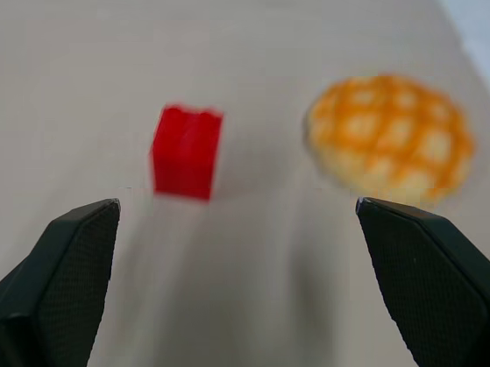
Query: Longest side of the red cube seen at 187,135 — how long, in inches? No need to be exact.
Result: 2 inches
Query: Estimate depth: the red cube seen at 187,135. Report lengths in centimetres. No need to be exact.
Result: 17 centimetres
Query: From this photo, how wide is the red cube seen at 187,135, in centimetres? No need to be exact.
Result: 3 centimetres
